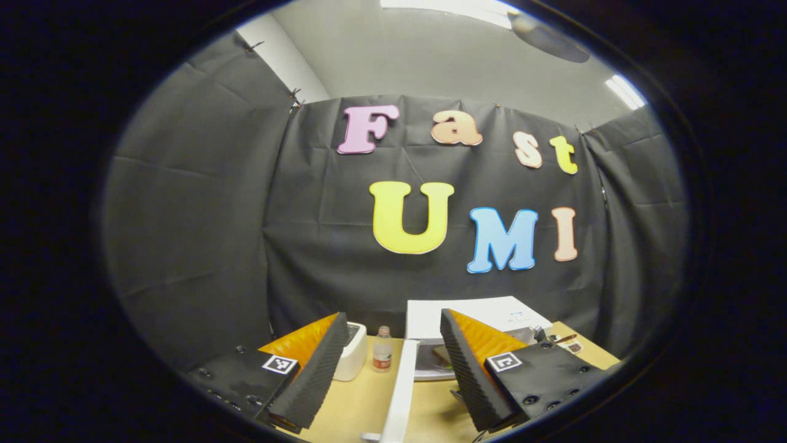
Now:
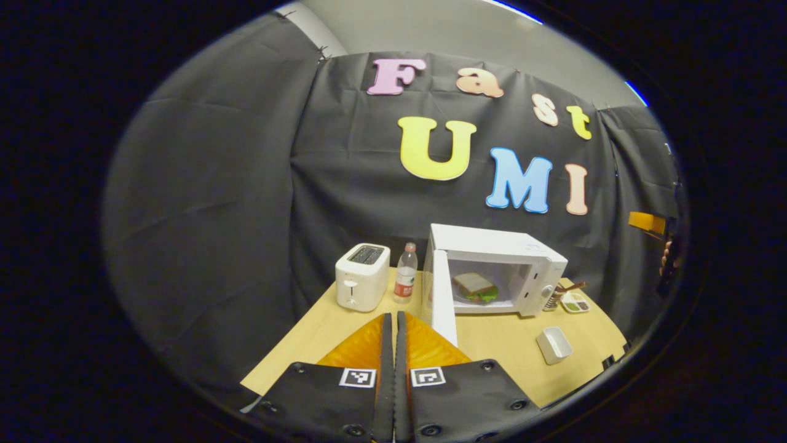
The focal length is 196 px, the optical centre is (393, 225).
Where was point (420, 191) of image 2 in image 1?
[397, 265]
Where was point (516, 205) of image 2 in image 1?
[500, 267]
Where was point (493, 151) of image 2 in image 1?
[473, 213]
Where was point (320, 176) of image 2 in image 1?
[293, 248]
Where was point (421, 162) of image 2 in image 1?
[395, 236]
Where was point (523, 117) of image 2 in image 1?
[504, 165]
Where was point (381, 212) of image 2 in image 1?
[356, 288]
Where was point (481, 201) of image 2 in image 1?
[462, 269]
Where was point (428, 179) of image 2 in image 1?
[404, 253]
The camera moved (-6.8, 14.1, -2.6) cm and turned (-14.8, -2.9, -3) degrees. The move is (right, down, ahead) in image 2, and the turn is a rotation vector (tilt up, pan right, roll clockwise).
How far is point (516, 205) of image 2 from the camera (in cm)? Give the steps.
In image 1: (500, 267)
Lens distortion: too large to triangulate
Depth ≈ 79.3 cm
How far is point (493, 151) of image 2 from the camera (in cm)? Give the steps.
In image 1: (473, 213)
Lens distortion: too large to triangulate
Depth ≈ 75.0 cm
